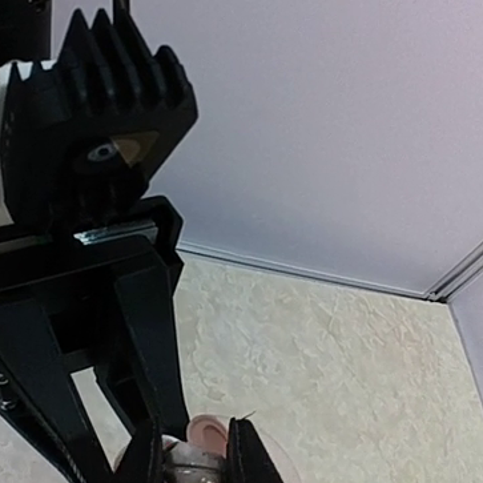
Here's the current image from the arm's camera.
How far does the earbud near (197, 469) sit from the gripper fingertips? Don't use digits.
One centimetre

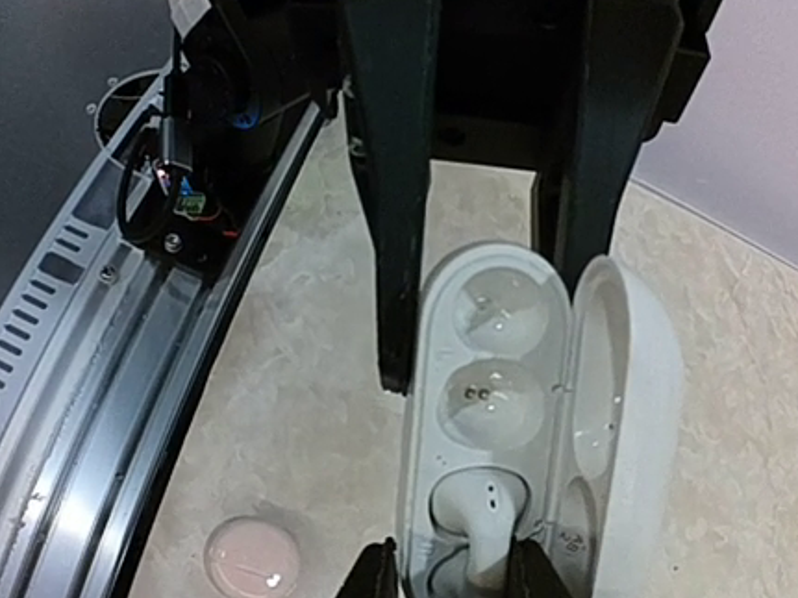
How far does the charging case near (487, 395) sit from the gripper fingertips? Don't use digits.
Three centimetres

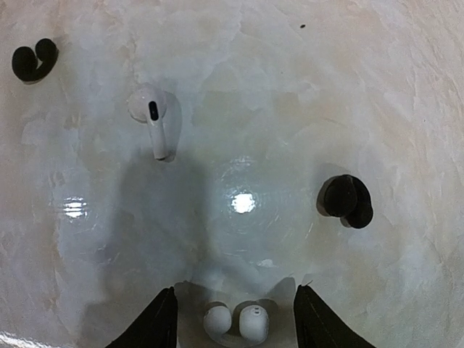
How far does the white stemmed earbud near (154, 120) sit from the gripper fingertips? Don't use digits.
Eight centimetres

